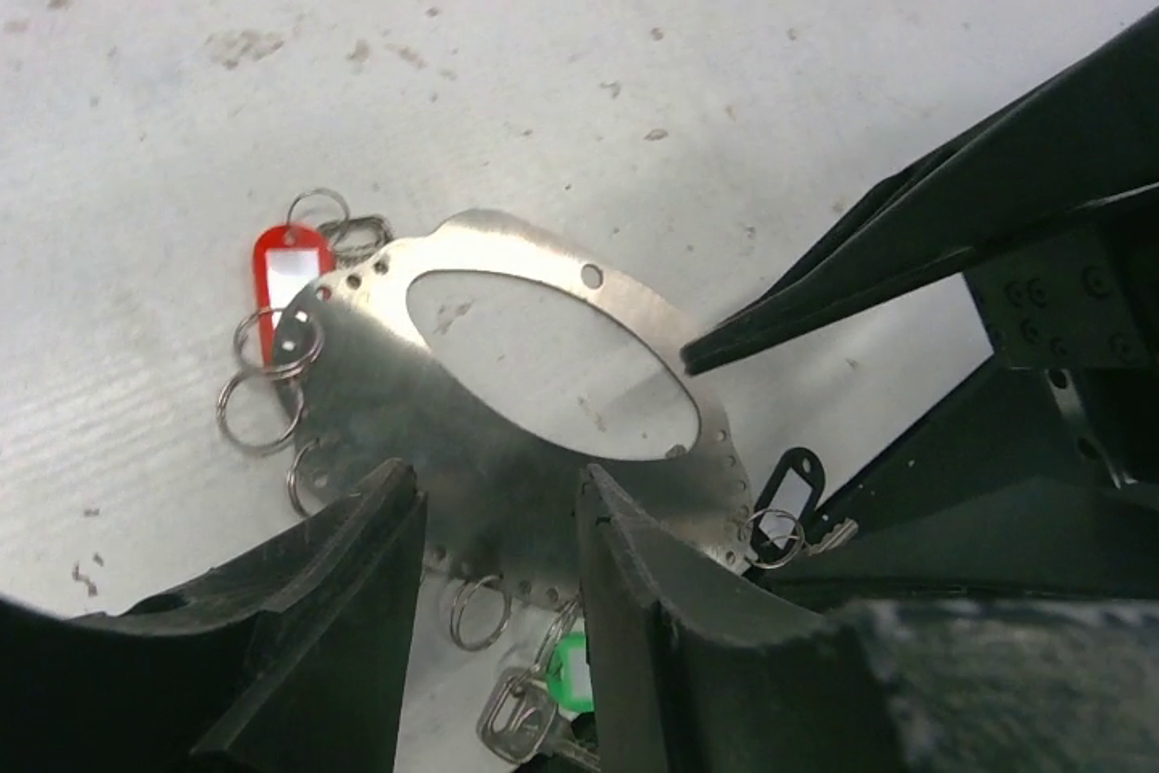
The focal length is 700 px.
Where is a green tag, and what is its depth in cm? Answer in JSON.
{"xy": [567, 669], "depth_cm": 21.1}
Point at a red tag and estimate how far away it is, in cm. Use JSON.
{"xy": [293, 256], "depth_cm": 19.9}
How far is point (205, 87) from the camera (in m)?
0.198
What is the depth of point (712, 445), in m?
0.253
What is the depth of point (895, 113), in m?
0.331
